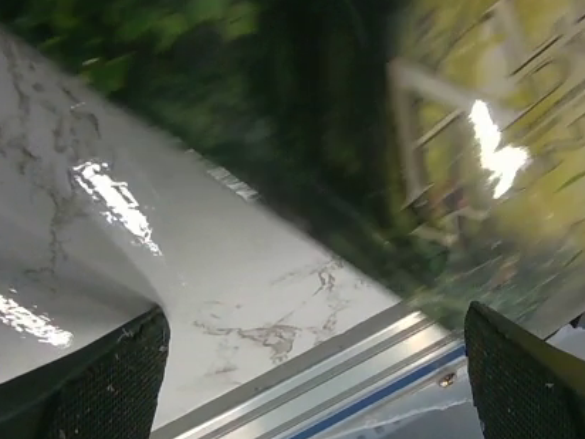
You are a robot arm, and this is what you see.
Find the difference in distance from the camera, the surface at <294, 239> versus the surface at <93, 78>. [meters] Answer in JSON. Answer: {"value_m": 0.054}
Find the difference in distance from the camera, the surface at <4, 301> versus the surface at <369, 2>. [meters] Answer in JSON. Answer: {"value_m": 0.023}
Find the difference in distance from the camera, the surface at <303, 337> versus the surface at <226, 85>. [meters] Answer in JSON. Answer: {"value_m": 0.087}
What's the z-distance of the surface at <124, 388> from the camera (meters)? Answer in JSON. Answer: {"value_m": 0.115}
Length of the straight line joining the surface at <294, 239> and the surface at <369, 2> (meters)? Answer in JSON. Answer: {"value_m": 0.066}
